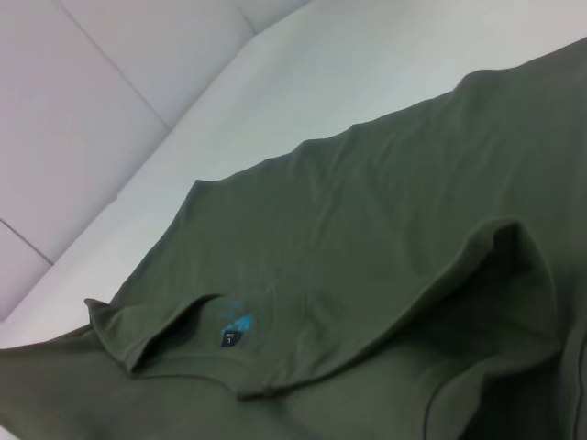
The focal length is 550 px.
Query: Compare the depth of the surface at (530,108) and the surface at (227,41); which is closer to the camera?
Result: surface at (530,108)
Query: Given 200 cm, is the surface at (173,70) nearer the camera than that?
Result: yes
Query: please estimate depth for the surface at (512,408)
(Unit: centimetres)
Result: 27.1
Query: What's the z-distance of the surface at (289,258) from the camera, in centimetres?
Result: 48.0
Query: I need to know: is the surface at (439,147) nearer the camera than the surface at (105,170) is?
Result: yes
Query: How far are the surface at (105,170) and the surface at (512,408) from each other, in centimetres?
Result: 95.8
